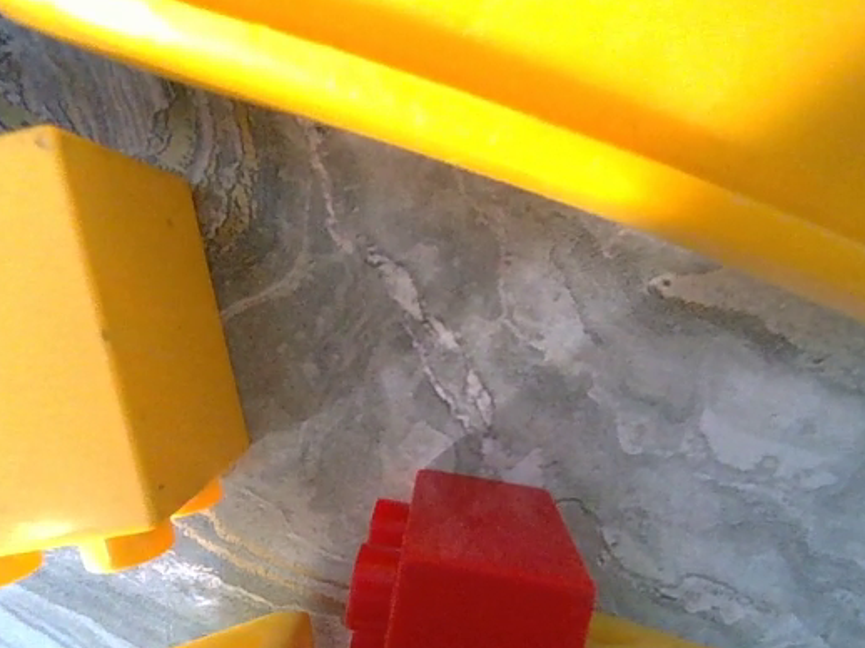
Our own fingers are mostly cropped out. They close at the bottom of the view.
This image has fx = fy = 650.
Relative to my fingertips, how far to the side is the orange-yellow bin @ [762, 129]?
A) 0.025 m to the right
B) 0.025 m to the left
A
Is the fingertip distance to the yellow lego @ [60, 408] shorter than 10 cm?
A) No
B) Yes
B
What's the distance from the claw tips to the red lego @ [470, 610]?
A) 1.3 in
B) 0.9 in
A
